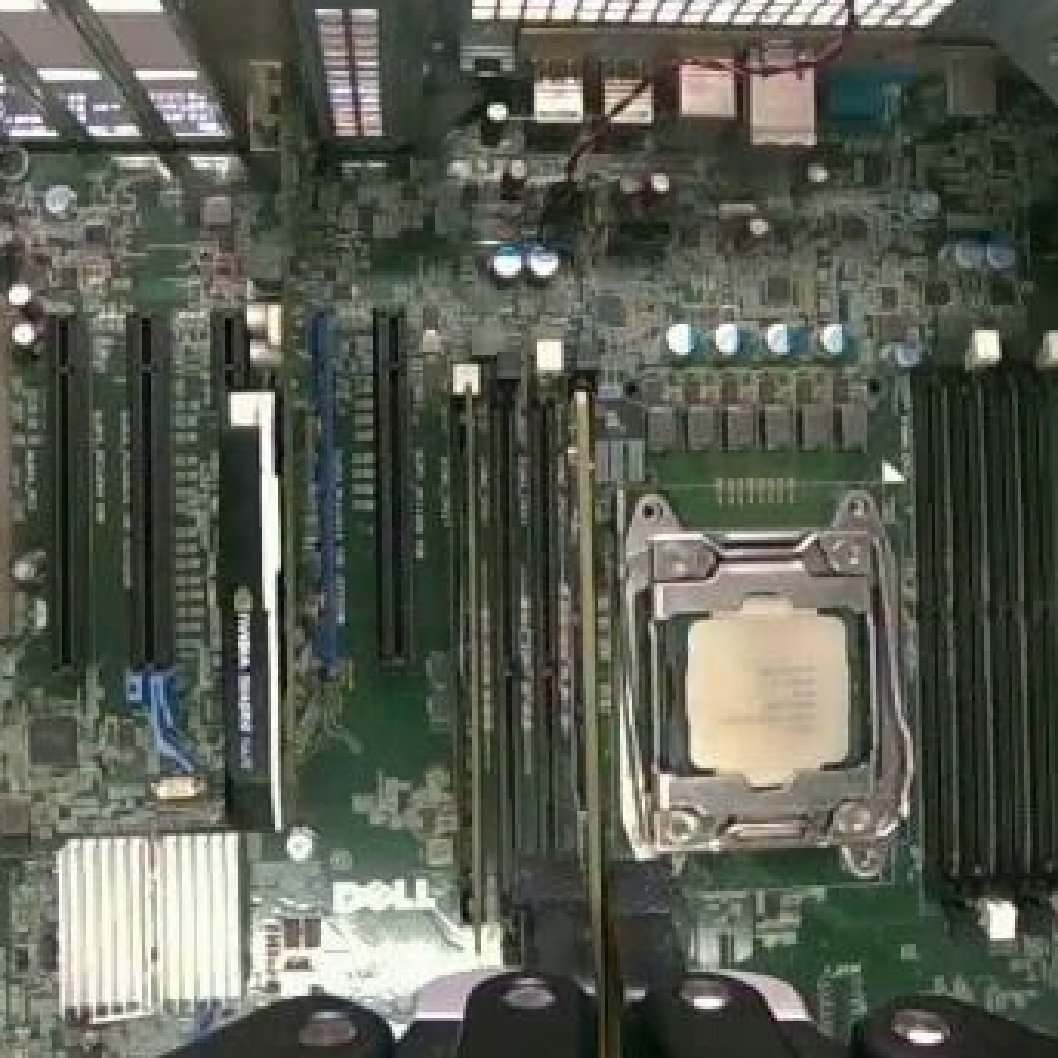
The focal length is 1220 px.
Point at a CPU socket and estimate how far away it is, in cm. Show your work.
Location: (763, 738)
Edges: (762, 533), (766, 847)
Size in the image = √((766 - 762)² + (847 - 533)²) = 314 px
Real size ≈ 8.2 cm
Distance = focal length × real size / size in the image = 1220 × 8.2 / 314 = 31.9 cm
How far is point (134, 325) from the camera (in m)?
0.304
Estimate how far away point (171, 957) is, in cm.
29.8
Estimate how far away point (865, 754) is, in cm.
32.0
